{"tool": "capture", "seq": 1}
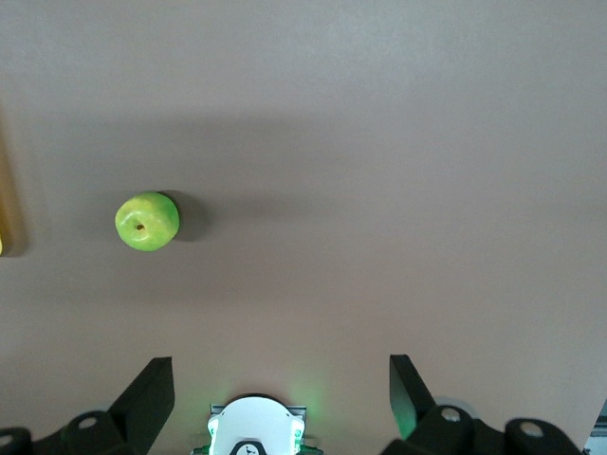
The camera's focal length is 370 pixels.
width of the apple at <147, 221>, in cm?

8.6

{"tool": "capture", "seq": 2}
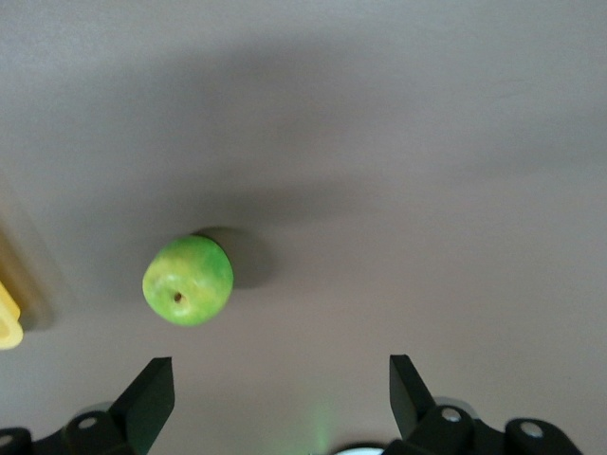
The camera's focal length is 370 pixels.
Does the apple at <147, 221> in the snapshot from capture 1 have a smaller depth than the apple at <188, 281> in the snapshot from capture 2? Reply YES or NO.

NO

